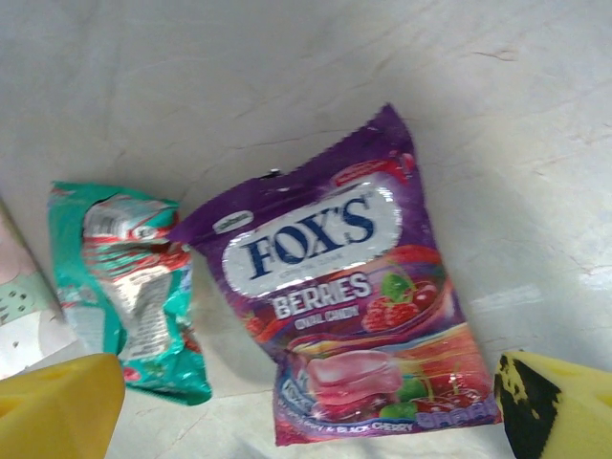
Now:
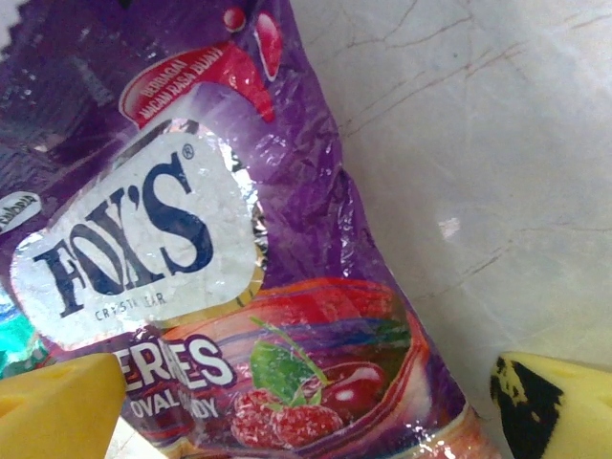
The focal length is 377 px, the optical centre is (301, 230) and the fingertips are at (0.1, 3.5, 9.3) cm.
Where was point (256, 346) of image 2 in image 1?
[386, 274]
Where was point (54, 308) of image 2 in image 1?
[247, 275]
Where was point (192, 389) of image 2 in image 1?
[345, 302]
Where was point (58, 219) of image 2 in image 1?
[268, 225]
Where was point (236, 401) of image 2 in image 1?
[369, 304]
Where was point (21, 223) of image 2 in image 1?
[236, 227]
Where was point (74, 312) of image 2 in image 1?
[262, 275]
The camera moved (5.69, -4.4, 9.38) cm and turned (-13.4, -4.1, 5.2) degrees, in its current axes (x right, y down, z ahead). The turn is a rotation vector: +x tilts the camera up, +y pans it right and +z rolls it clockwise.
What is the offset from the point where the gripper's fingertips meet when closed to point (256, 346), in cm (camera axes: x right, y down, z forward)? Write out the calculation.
In image 1: (386, 274)
Lens distortion: small
Corrected for the turn = (386, 274) rotated by (13.4, 4.1, -5.2) degrees = (415, 176)
Shift in y = 176 − 346 = -170 px
Pixels from centre = 176 − 230 = -54 px
Depth = (focal length × move down − pixels from centre × move ahead) / shift = (377 × (-4.4) − (-54) × 9.38) / (-170) = (-1658.8 − (-506.52)) / (-170) = -1152.28 / (-170) = 6.8 cm
Right of the camera = (x − centre x) × depth / focal length = (256 − 301) × 6.8 / 377 = -0.8 cm
Down from the camera = (y − centre y) × depth / focal length = (346 − 230) × 6.8 / 377 = 2.1 cm
Offset = (right, down, depth) − fingertips = (-0.8, 2.1, 6.8) − (0.1, 3.5, 9.3) = (-0.9, -1.4, -2.5) cm
Would closing now pinch that exact spot? no
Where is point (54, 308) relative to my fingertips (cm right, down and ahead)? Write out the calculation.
In image 1: (247, 275)
Lens distortion: small
Corrected for the turn = (247, 275) rotated by (13.4, 4.1, -5.2) degrees = (275, 190)
Shift in x = 275 − 54 = 221 px
Pixels from centre = 275 − 301 = -26 px
Depth = (focal length × move right − pixels from centre × move ahead) / shift = (377 × 5.69 − (-26) × 9.38) / 221 = (2145.13 − (-243.88)) / 221 = 2389.01 / 221 = 10.8 cm
Right of the camera = (x − centre x) × depth / focal length = (54 − 301) × 10.8 / 377 = -7.1 cm
Down from the camera = (y − centre y) × depth / focal length = (308 − 230) × 10.8 / 377 = 2.2 cm
Offset = (right, down, depth) − fingertips = (-7.1, 2.2, 10.8) − (0.1, 3.5, 9.3) = (-7.2, -1.3, 1.5) cm
Would closing now pinch that exact spot? no
